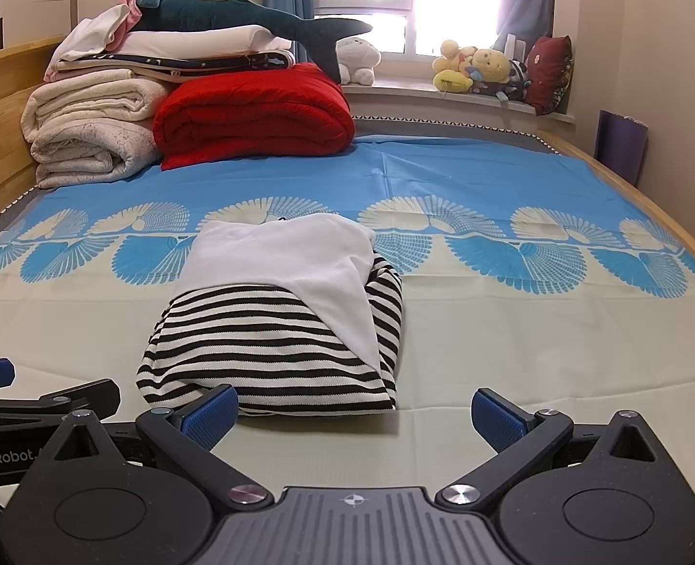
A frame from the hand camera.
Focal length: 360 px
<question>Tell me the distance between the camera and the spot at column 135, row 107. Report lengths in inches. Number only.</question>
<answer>35</answer>
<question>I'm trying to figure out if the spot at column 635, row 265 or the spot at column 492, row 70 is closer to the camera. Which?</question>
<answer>spot at column 635, row 265</answer>
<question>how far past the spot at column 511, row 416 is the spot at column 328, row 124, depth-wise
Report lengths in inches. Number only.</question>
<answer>32</answer>
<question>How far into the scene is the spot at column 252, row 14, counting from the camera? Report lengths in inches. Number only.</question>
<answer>35</answer>
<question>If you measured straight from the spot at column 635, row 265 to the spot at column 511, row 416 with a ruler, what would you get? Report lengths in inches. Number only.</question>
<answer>27</answer>
